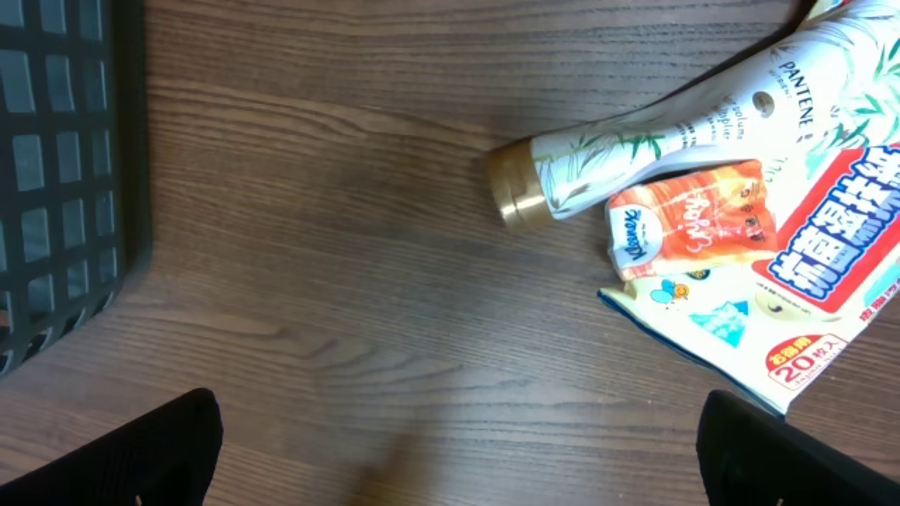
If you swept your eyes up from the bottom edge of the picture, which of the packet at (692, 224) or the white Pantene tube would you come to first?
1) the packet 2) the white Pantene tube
1)
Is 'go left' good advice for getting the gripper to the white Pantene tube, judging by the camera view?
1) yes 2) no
2)
